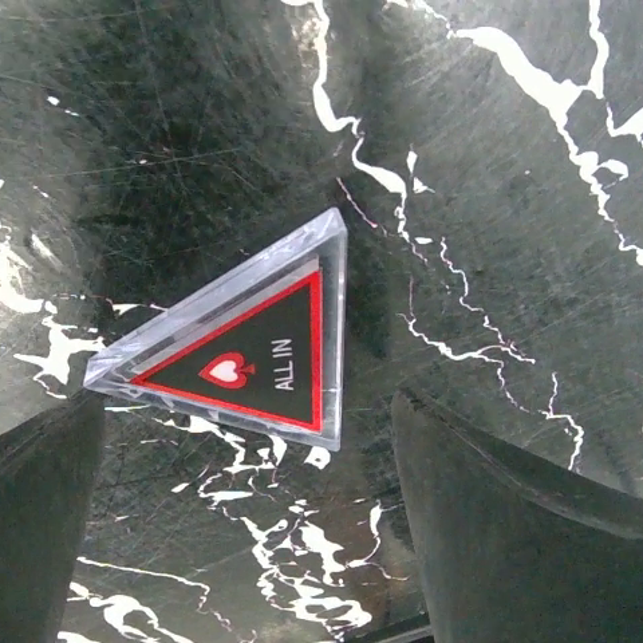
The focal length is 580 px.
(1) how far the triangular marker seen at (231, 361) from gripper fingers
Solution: 1.2cm.
